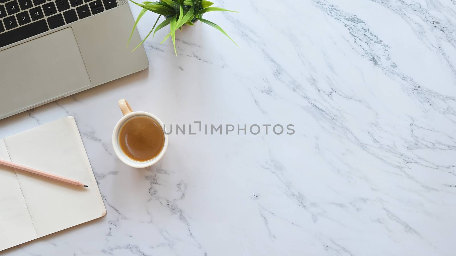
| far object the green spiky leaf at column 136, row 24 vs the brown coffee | The brown coffee. |
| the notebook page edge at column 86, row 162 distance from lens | 48 centimeters. |
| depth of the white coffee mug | 45 centimeters. |
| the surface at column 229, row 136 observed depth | 49 centimeters. |
